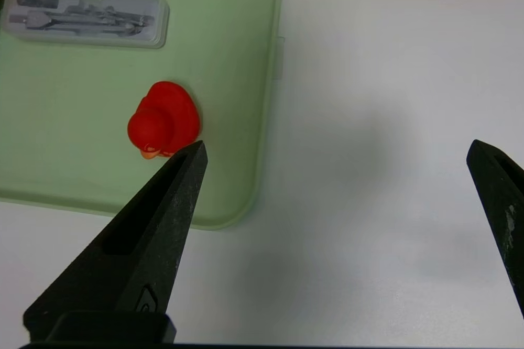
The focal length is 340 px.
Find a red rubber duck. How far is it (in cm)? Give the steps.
Location: (165, 125)
Edge pixels: (131, 141), (192, 100)
Apparent size = sqrt((192 - 131)^2 + (141 - 100)^2) = 73 px
Real size: about 4.7 cm
Distance from the camera = focal length * real size / apparent size = 340 * 4.7 / 73 = 21.9 cm
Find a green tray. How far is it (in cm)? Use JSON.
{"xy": [55, 159], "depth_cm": 25.9}
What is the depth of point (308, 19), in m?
0.239
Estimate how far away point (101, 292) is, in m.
0.063
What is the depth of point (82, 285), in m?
0.064
